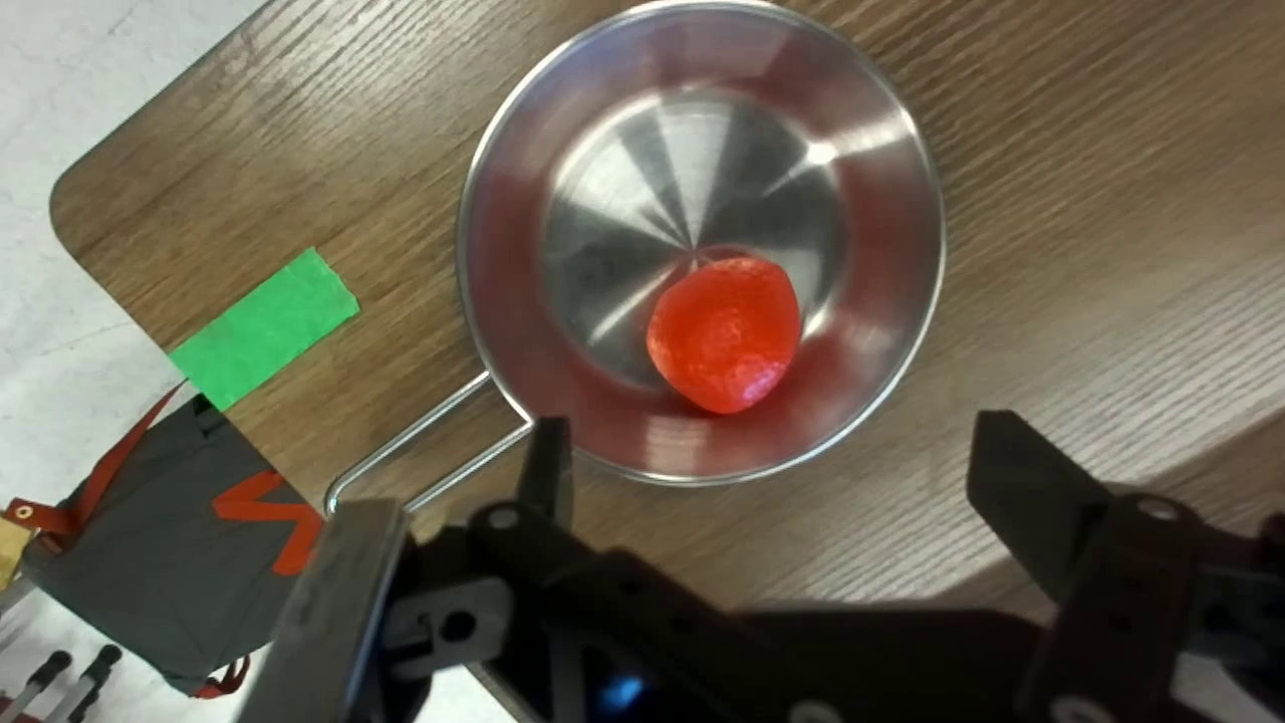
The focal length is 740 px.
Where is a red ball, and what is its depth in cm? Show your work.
Position in the image: (728, 336)
Endpoints: (666, 381), (792, 282)
Apparent span = sqrt((792 - 666)**2 + (381 - 282)**2) = 160 px
True span ~ 5.1 cm
Depth = focal length * true span / apparent span = 740 * 5.1 / 160 = 23.6 cm
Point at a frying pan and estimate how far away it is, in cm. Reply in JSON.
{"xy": [693, 181], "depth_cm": 23.2}
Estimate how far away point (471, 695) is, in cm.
116.9
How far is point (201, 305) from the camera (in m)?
0.240
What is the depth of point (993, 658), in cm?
8.9
